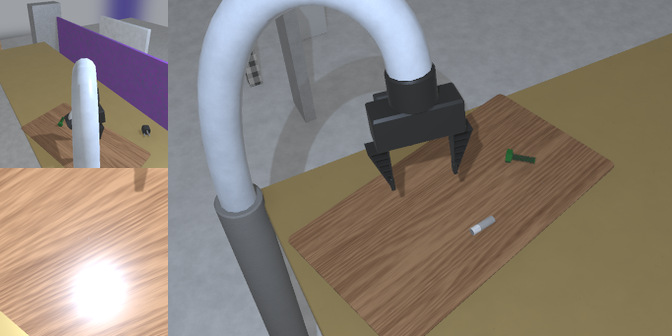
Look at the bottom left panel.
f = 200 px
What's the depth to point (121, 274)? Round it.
Depth: 0.23 meters.
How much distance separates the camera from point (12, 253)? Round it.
Close to 0.25 meters.
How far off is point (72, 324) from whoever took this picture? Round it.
0.28 meters or so.
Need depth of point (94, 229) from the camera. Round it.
Roughly 0.22 meters.
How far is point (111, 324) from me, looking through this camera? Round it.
Depth: 0.26 meters.
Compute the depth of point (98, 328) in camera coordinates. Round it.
0.27 meters or so.
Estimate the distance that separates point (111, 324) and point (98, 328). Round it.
Looks like 0.02 meters.
